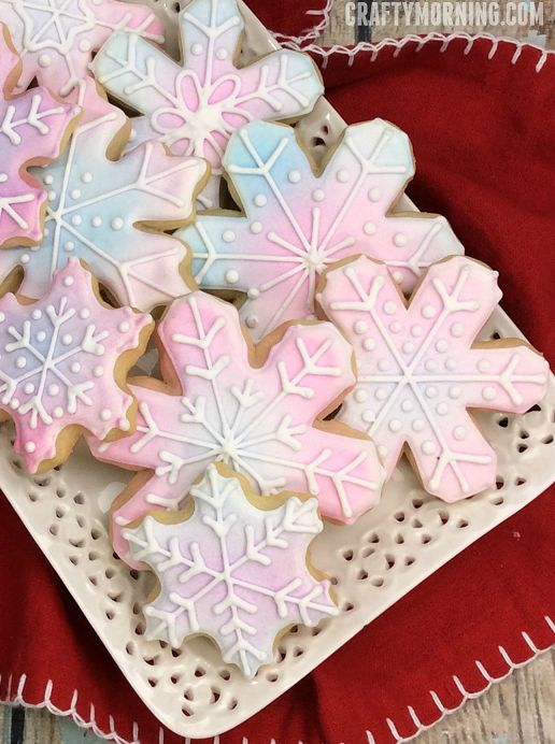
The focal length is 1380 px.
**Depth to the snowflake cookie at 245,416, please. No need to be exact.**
44 centimetres, roughly.

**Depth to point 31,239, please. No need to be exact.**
45 centimetres, roughly.

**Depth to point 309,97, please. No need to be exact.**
46 centimetres, roughly.

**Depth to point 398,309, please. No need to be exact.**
45 centimetres, roughly.

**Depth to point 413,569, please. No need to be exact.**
45 centimetres, roughly.

